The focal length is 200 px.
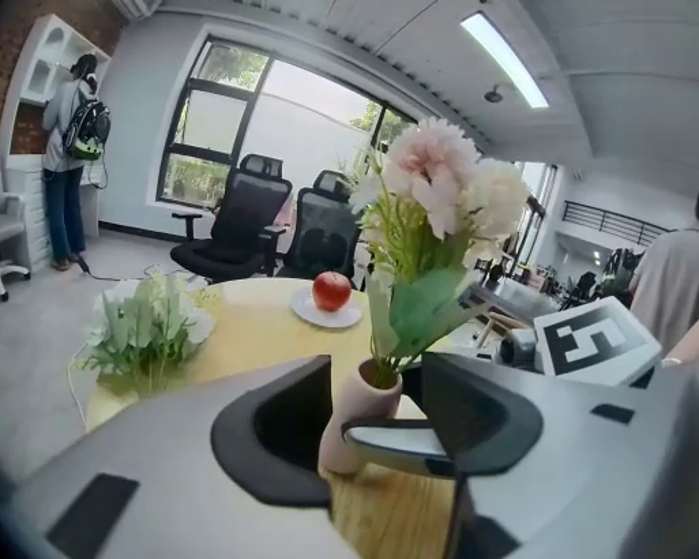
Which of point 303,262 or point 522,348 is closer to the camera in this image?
point 522,348

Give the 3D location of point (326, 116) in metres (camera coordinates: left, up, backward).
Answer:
(0.378, 2.177, -2.296)

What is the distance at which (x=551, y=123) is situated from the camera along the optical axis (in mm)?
1441

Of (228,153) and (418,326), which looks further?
(228,153)

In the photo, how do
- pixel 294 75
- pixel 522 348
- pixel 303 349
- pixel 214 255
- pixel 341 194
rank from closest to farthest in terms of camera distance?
1. pixel 522 348
2. pixel 303 349
3. pixel 214 255
4. pixel 341 194
5. pixel 294 75

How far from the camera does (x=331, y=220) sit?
138.8 cm

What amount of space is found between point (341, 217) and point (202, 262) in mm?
904

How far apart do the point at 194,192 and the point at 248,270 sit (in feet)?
6.60

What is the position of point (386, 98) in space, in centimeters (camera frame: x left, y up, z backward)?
(-45.9, 261.8, -229.8)

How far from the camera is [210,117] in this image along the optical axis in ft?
6.08

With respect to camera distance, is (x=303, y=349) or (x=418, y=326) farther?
(x=303, y=349)

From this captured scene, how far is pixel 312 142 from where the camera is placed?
7.876 ft

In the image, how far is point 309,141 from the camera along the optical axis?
2383 mm

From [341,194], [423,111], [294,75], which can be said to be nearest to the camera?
[341,194]

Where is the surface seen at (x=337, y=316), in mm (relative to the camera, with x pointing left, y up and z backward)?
(26, -76, -420)

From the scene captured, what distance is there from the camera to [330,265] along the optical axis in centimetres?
143.0

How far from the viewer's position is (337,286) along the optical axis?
0.41 m

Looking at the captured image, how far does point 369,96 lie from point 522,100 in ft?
6.82

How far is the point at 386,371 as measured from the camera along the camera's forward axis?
0.14m

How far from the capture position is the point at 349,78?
6.586 ft

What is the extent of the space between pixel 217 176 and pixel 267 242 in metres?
1.97

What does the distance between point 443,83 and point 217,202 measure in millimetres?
3393

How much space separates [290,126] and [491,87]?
8.538 ft
